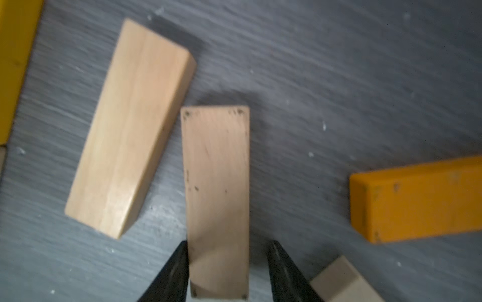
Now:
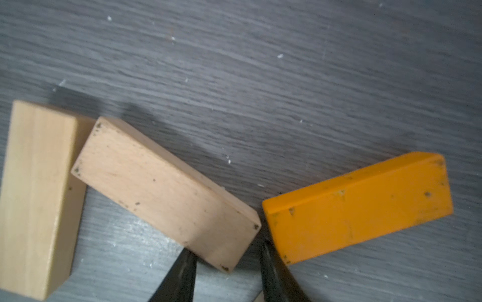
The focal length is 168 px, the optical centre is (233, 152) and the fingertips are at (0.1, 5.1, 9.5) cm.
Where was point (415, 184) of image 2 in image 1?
out of view
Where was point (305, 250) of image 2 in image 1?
[399, 230]
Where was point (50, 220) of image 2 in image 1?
[140, 158]
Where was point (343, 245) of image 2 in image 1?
[441, 232]
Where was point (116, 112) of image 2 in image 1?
[212, 53]
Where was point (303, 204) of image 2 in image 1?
[410, 181]
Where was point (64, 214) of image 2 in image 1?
[152, 155]
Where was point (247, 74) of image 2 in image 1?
[365, 31]
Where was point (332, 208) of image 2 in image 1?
[442, 190]
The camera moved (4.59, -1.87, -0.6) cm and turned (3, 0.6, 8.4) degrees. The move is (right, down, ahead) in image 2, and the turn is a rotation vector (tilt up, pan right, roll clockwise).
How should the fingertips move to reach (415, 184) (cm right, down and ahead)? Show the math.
In image 1: out of view, so can't triangulate
Estimated depth: about 8.1 cm
Right of the camera: about 8.9 cm
Down from the camera: about 1.4 cm
From the fingertips = (right, down, depth) - fingertips = (8.9, 1.4, 8.1) - (0.1, 5.1, 9.5) = (8.8, -3.7, -1.4) cm
Is that point where the fingertips would close? no
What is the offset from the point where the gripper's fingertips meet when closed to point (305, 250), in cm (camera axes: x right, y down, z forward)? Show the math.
In image 1: (399, 230)
Lens distortion: small
With the camera's turn undone = (399, 230) rotated by (-3, -0.6, -8.4) degrees = (409, 214)
Parallax in x = 409 - 305 = 104 px
Pixels from centre = 409 - 233 = 176 px
Depth = (focal length * move right - pixels from centre * move ahead) / parallax = (168 * 4.59 - 176 * (-0.6)) / 104 = (771.12 - (-105.6)) / 104 = 876.72 / 104 = 8.4 cm
Right of the camera: about 3.6 cm
Down from the camera: about 4.6 cm
From the fingertips = (right, down, depth) - fingertips = (3.6, 4.6, 8.4) - (0.1, 5.1, 9.5) = (3.5, -0.5, -1.1) cm
Is that point where the fingertips would close? maybe
